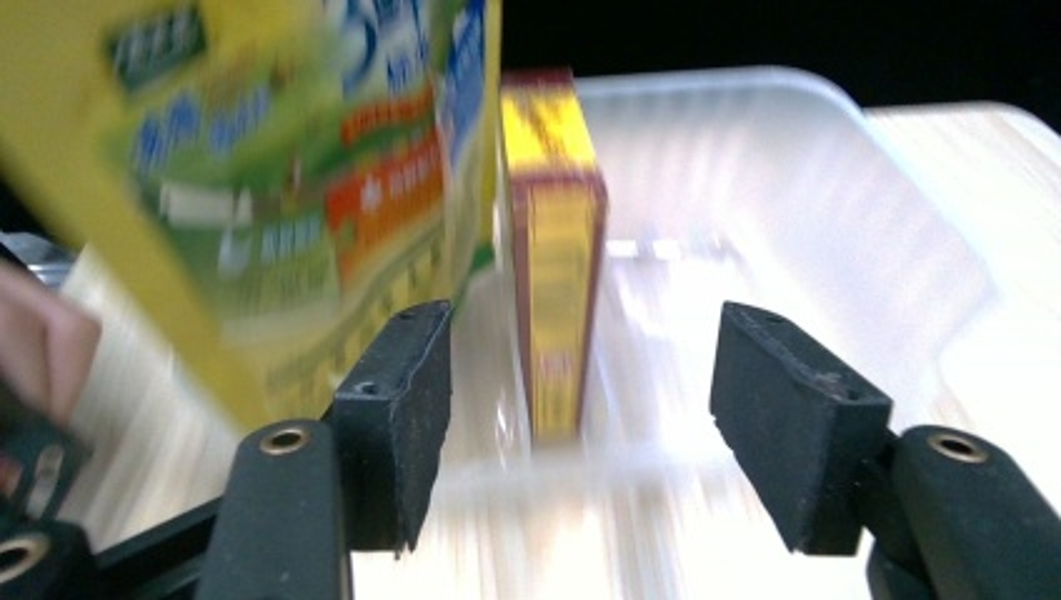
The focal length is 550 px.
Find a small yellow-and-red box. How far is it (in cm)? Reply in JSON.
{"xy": [559, 238], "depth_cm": 13.9}
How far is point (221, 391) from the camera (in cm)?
12.4
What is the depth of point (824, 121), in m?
0.223
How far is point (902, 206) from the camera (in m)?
0.190
